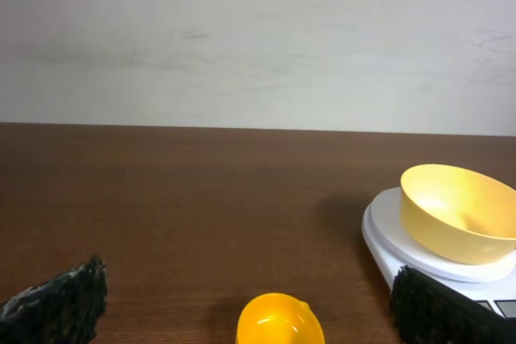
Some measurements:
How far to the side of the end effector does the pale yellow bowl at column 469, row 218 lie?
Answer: 24 cm right
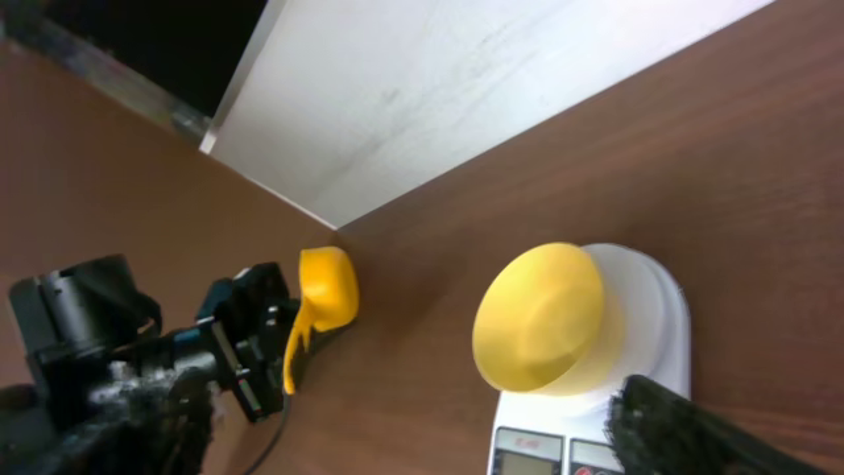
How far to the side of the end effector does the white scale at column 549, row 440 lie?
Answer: 10 cm right
